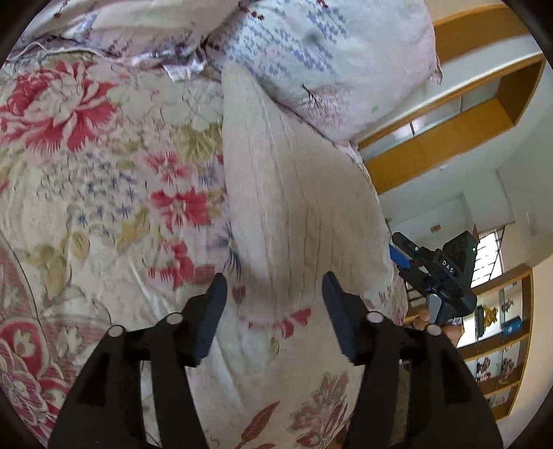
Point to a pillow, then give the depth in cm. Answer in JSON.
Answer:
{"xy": [328, 59], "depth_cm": 23.0}

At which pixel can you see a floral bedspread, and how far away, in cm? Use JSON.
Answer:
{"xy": [104, 173], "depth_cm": 9.3}

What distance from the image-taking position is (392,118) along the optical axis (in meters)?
0.608

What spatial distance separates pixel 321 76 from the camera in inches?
10.16

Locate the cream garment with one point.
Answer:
[294, 207]

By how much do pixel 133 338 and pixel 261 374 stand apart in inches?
3.69

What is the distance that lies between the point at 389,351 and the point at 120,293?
0.397 ft

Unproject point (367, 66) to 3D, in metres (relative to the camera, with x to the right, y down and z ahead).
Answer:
(0.151, -0.258, 0.249)

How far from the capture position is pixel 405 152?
138.5cm

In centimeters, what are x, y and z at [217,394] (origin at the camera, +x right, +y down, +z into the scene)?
(-3.4, 10.0, 9.3)

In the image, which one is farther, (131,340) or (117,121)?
(117,121)

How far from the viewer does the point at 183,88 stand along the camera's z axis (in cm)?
17.1

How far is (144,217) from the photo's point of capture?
108 millimetres

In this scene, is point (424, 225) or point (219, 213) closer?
point (219, 213)

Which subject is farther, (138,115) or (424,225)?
(424,225)

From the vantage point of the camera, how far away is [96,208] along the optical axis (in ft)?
0.282

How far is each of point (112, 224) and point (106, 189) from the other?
0.022 meters

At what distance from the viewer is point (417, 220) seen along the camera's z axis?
3.334 meters

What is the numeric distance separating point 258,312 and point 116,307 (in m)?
0.094

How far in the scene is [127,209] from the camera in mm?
101
